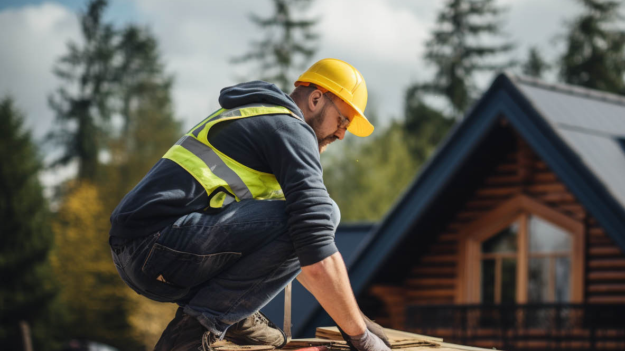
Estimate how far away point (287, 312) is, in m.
4.67
